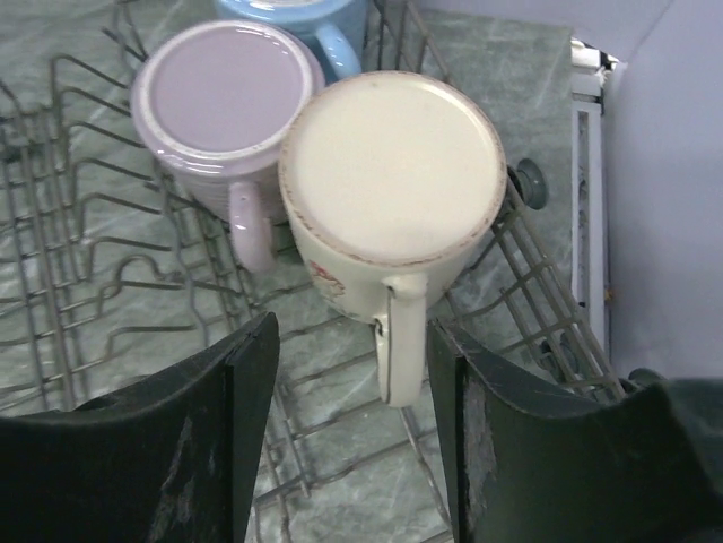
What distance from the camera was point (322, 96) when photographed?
0.206 m

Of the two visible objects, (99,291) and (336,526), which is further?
(99,291)

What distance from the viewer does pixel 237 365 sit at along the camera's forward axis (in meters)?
0.102

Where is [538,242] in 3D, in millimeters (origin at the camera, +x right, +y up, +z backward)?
(81, 12, -213)

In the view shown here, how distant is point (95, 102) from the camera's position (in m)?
0.338

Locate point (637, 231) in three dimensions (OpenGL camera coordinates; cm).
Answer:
(19.6, 2.7, -32.2)

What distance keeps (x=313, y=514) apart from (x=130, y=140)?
0.287m

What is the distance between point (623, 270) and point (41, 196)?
0.429 meters

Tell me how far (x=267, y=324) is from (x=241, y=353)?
0.090ft

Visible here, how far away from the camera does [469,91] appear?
1.158 feet

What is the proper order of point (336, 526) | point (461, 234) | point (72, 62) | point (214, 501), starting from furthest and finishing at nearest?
1. point (72, 62)
2. point (336, 526)
3. point (461, 234)
4. point (214, 501)

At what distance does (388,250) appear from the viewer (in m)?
0.184

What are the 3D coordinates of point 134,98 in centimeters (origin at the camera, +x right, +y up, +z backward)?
(-12.2, 8.8, -22.9)

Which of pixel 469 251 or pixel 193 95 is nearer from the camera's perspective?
pixel 469 251

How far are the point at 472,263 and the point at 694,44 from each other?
208 millimetres

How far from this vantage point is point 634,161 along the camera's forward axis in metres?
0.343

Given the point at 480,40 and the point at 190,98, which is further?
the point at 480,40

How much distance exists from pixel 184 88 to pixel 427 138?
0.134 metres

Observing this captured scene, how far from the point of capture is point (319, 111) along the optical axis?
8.02 inches

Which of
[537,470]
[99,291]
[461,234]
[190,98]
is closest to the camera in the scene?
[537,470]

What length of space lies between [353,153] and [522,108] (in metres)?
0.213

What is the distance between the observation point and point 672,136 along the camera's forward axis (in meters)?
0.304

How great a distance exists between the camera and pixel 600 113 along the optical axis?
0.371 metres
